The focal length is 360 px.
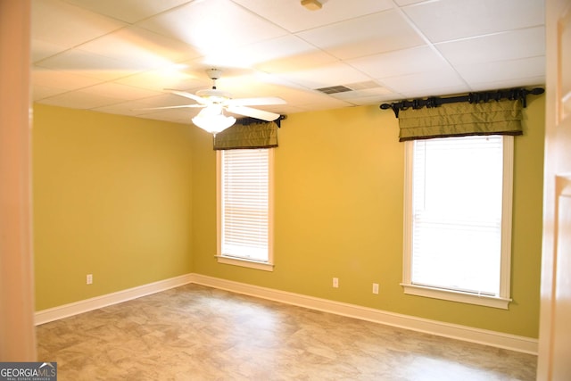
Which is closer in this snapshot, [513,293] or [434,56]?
[434,56]

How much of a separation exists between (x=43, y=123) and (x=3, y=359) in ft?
14.2

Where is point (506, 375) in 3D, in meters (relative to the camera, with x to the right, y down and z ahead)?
(1.87, 1.56, 3.02)

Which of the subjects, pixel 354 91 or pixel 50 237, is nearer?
pixel 354 91

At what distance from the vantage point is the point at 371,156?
13.7ft

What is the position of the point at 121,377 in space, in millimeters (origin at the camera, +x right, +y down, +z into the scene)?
(-1363, 1560, 2977)

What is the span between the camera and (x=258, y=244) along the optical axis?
5145 millimetres

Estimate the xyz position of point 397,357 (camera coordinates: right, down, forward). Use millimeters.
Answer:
(1041, 1551, 3322)

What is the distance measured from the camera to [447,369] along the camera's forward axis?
3115 millimetres

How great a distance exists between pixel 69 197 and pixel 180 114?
1.70 meters

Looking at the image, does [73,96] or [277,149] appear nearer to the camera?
[73,96]

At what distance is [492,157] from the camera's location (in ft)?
11.6

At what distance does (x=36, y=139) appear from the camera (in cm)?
402

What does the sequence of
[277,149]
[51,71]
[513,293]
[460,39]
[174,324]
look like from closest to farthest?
1. [460,39]
2. [51,71]
3. [513,293]
4. [174,324]
5. [277,149]

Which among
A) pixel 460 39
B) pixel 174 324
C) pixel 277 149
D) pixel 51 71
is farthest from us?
pixel 277 149

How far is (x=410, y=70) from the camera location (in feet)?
9.35

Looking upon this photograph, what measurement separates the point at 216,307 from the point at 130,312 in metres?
1.04

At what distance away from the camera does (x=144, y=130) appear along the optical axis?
5102mm

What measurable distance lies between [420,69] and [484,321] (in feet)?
8.44

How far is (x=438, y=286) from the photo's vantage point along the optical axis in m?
3.80

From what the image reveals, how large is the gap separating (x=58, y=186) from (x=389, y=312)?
4135mm

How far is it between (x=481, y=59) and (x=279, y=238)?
3199mm

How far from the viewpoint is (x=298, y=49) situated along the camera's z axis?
7.82ft
